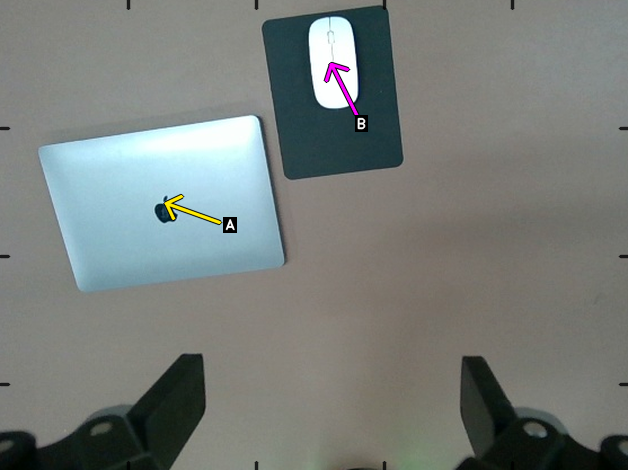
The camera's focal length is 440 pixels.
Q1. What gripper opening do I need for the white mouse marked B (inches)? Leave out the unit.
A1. 2.3

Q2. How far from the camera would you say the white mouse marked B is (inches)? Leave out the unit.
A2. 21.7

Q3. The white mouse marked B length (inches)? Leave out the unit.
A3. 4.4

